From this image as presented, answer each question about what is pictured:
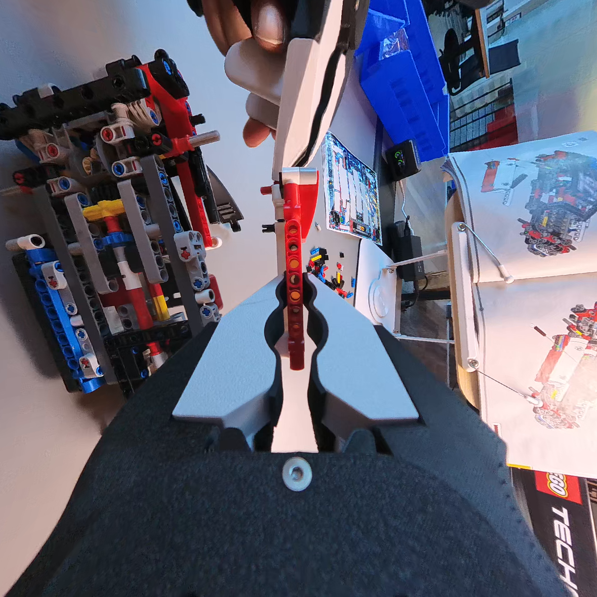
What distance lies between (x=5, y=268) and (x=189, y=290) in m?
0.118

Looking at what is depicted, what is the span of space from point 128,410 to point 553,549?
495 mm

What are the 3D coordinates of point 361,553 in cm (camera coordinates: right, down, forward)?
(1.0, 4.1, 4.0)

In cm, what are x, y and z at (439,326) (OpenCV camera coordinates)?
(182.7, 36.4, 323.9)

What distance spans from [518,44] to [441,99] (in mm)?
5548

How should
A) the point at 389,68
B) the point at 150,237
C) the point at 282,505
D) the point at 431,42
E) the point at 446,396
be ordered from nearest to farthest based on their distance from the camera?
the point at 282,505 → the point at 446,396 → the point at 150,237 → the point at 389,68 → the point at 431,42

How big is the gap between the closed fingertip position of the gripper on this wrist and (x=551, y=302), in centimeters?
36.2

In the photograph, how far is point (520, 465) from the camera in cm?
33.3

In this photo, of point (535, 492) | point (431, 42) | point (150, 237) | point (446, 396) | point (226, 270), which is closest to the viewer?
point (446, 396)

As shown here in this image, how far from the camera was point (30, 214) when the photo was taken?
16.0cm

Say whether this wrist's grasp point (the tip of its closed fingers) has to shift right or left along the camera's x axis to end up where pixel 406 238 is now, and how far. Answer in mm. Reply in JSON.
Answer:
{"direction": "right", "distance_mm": 236}

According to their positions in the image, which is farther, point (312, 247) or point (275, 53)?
point (312, 247)

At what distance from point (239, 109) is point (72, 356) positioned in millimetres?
297

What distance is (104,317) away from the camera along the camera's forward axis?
15.3 cm

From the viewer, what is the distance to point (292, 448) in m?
0.308

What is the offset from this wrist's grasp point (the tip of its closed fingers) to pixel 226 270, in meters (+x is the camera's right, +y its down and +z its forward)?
(-0.075, -0.014, 0.108)

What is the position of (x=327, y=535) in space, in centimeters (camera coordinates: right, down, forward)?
(0.5, 4.0, 4.2)

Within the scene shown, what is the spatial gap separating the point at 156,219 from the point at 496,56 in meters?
4.437

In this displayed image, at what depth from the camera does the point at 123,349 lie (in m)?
0.151

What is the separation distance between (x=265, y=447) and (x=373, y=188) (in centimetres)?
51.2

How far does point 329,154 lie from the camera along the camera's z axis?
410 mm

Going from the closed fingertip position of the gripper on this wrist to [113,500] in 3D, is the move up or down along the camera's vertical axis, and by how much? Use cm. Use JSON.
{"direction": "down", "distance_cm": 5.4}

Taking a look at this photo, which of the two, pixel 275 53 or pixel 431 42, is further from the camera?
pixel 431 42

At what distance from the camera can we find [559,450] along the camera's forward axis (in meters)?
0.320

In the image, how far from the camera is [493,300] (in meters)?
0.338

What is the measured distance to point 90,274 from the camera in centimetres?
14.1

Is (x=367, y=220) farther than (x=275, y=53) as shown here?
Yes
